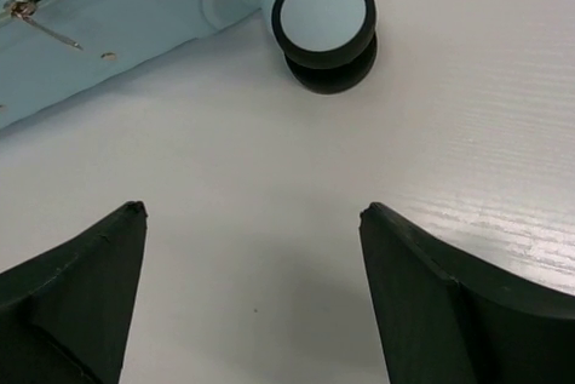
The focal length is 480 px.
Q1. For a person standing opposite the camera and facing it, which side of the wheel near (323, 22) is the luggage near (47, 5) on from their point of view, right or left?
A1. Right.

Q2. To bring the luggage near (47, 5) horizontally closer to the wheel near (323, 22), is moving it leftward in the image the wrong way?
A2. Yes.

